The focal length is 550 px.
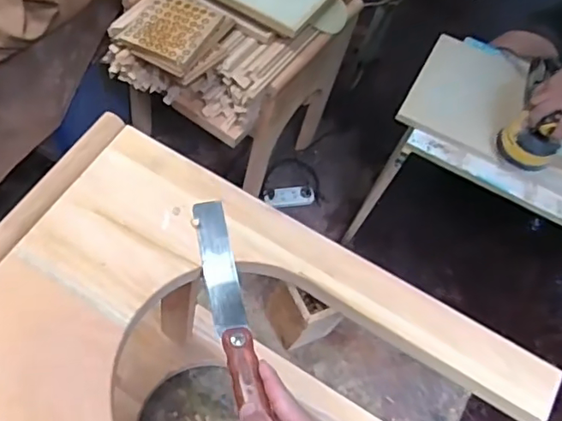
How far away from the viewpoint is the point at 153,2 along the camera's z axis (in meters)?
1.329

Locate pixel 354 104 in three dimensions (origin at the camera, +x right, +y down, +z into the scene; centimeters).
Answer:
(25.1, -38.8, 212.8)

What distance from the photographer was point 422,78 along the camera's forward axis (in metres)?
1.426

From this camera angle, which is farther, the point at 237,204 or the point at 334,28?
the point at 334,28

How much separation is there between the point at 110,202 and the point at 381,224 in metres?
1.298

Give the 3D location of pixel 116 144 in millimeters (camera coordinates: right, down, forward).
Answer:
(-198, -79, 629)

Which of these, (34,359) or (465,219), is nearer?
(34,359)

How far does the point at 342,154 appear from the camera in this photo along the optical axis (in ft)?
6.545

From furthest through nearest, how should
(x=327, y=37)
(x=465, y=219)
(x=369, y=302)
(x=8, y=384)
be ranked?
(x=465, y=219), (x=327, y=37), (x=369, y=302), (x=8, y=384)

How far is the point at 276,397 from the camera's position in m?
0.475

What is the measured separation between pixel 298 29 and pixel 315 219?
682mm

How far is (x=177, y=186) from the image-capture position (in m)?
0.613

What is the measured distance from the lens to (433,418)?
1.021m

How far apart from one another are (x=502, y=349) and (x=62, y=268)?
1.497 feet

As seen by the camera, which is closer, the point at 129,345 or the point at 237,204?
the point at 237,204

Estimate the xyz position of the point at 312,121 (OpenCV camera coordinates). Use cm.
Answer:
(8.8, -29.2, 188.3)

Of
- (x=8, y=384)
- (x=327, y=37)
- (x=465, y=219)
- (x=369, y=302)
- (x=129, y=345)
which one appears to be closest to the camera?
(x=8, y=384)

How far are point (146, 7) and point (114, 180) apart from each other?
868mm

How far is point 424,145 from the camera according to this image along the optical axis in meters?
1.359

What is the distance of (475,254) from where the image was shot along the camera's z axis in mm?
1839

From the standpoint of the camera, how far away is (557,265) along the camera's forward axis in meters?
1.995

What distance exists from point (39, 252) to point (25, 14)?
837 millimetres

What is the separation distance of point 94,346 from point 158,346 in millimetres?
462
